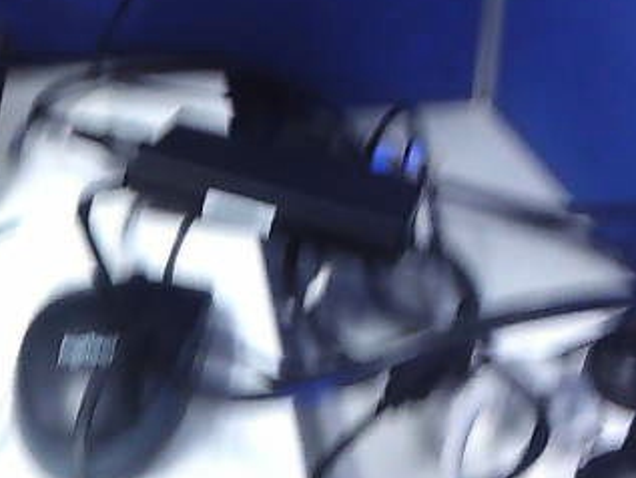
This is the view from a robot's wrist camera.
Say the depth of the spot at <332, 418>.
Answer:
37.6 centimeters
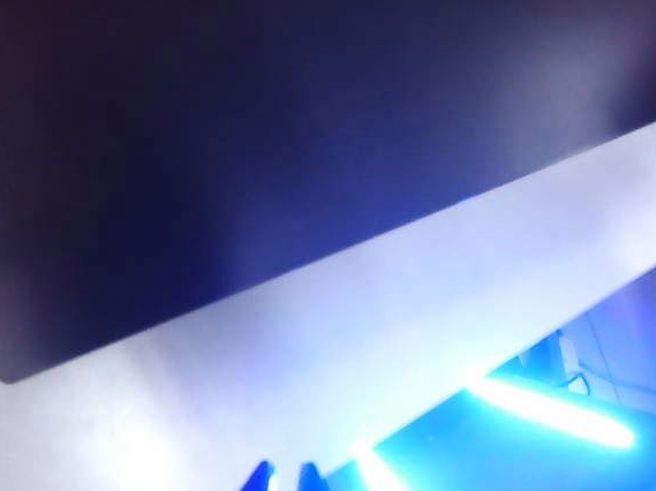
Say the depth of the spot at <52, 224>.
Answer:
12.1 centimeters
